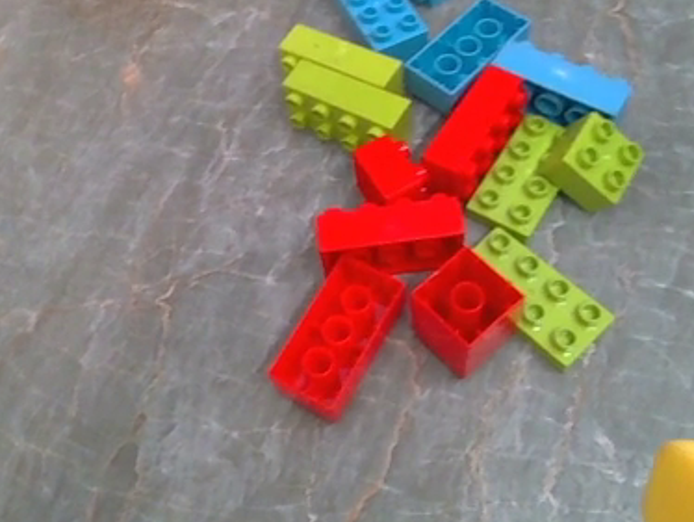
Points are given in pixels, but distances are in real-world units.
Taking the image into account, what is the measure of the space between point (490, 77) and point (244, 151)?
0.434 ft

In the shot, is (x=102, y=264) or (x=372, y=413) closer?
(x=372, y=413)

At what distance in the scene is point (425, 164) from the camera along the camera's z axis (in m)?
0.341

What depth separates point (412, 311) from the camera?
30.7 cm

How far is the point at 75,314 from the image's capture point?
351 mm

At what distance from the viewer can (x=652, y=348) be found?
32.3 centimetres

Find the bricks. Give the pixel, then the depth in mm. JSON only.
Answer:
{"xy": [477, 127], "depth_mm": 344}

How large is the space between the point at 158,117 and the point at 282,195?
0.306ft

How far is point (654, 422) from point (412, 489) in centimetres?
10.0

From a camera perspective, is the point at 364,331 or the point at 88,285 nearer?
the point at 364,331

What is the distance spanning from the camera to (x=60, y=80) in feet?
1.391

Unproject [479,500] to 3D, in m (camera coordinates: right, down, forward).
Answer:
(0.051, 0.094, 0.301)

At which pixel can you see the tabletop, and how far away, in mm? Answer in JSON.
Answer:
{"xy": [23, 275], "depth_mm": 364}

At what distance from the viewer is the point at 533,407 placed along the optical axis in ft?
1.036

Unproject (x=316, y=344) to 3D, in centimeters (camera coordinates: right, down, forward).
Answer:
(-1.4, 3.6, 32.1)

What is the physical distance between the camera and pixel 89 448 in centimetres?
32.1

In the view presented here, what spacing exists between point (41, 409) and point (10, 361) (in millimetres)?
32

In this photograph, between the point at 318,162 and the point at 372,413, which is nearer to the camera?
the point at 372,413

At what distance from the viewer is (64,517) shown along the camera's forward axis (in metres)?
0.308
